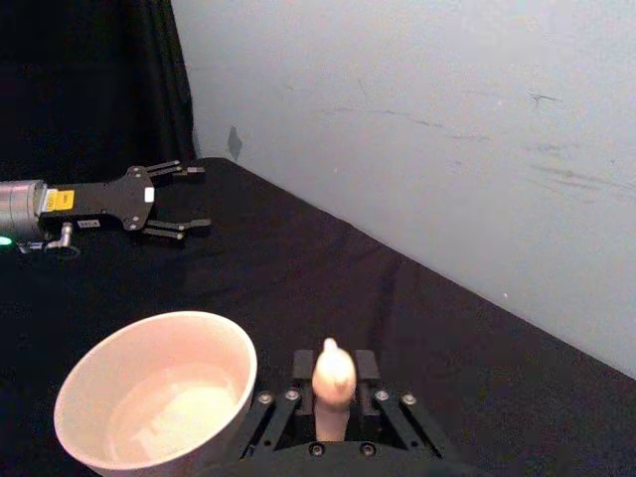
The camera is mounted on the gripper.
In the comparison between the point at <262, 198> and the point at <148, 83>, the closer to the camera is the point at <262, 198>.
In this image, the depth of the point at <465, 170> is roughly 41 cm.
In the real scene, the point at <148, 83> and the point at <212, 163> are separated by 25 cm, point to point.
